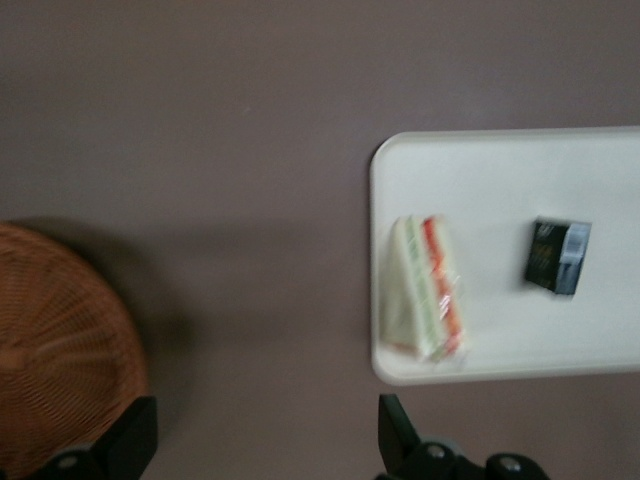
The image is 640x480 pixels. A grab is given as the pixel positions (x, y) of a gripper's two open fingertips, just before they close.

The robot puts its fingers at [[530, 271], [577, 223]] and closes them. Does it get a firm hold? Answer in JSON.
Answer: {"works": false, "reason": "slips"}

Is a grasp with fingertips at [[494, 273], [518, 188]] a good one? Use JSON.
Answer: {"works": false, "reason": "misses"}

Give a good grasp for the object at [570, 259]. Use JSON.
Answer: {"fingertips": [[547, 297], [562, 214]]}

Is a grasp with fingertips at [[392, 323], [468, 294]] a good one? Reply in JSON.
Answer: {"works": true}

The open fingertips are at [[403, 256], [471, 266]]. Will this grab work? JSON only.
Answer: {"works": false, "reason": "slips"}

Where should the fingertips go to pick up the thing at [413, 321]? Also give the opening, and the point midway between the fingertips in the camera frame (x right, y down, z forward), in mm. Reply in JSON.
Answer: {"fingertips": [[397, 304], [465, 314]], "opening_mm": 73, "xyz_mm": [113, 67, 402]}

